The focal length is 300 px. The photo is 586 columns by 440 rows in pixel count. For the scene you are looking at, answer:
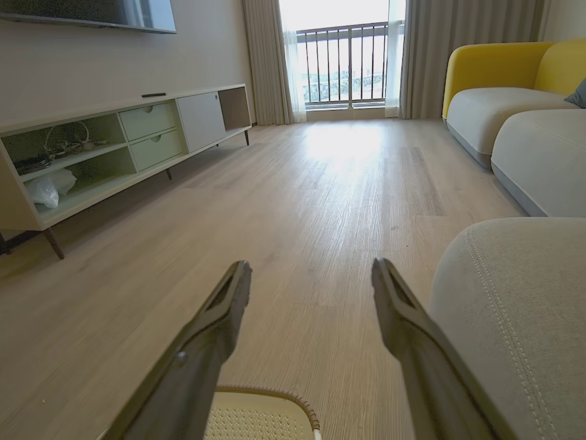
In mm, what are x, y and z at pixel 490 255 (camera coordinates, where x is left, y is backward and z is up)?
(-265, -391, -47)

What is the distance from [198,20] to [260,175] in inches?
60.89

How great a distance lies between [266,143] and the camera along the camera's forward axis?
2650 millimetres

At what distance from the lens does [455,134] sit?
6.817 ft

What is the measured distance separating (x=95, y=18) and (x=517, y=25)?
3.293m

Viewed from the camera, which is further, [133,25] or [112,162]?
[133,25]

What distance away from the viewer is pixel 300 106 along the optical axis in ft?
11.275

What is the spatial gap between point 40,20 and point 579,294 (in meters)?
1.938

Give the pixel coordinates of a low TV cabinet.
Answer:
(102,153)

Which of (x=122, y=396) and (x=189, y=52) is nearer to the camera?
(x=122, y=396)

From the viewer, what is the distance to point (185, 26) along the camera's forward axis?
2278 mm

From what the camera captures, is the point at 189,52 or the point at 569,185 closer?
the point at 569,185

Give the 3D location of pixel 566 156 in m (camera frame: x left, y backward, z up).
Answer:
(-0.810, -0.837, 0.189)

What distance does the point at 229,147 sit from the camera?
264.3 centimetres

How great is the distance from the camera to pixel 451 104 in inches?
88.68

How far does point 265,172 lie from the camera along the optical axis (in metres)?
1.934

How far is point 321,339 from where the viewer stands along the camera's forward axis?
713mm

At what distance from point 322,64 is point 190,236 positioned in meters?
2.826
